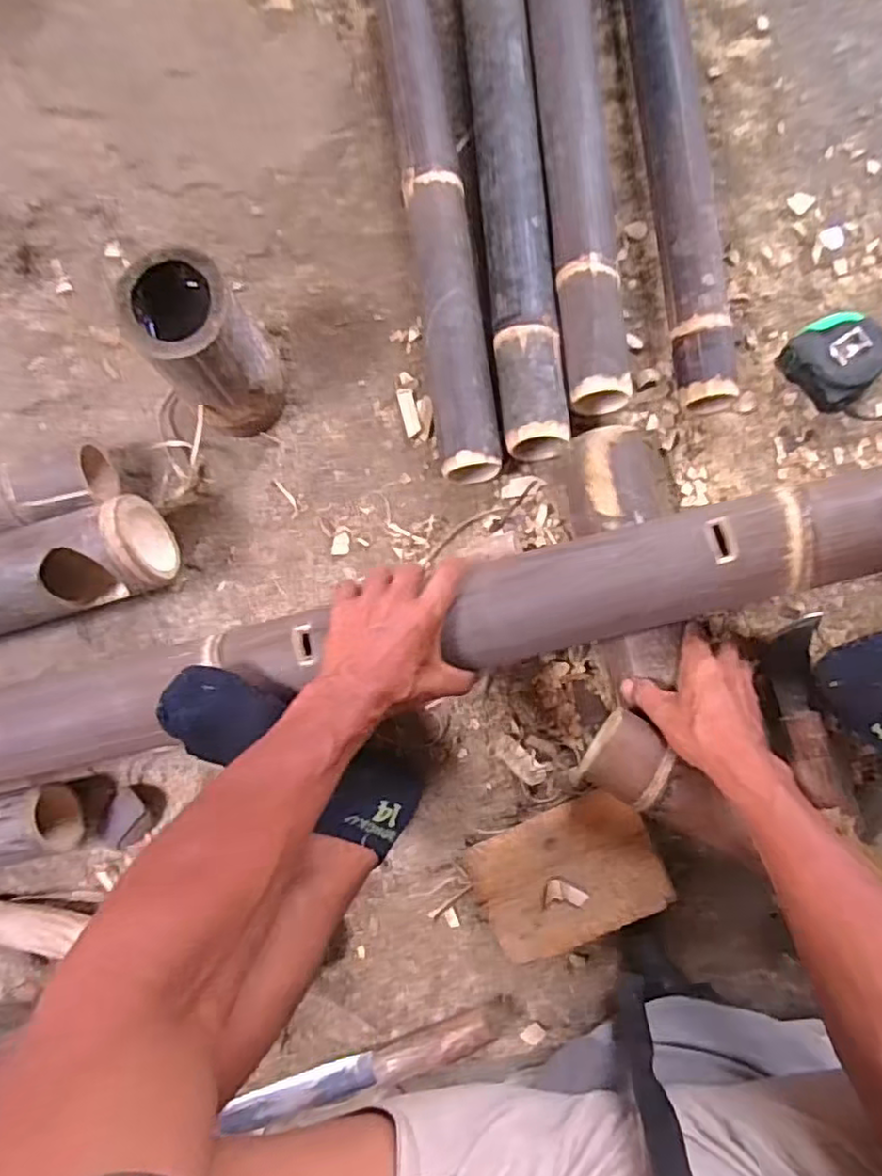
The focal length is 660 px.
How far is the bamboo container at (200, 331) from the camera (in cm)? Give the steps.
Edge pixels: (141, 258), (267, 431)
Actual span ~ 19.6 cm
Span in pixels = sqrt((267 - 141)**2 + (431 - 258)**2) = 214 px
Depth = focal length * actual span / span in pixels = 660 * 19.6 / 214 = 60.4 cm
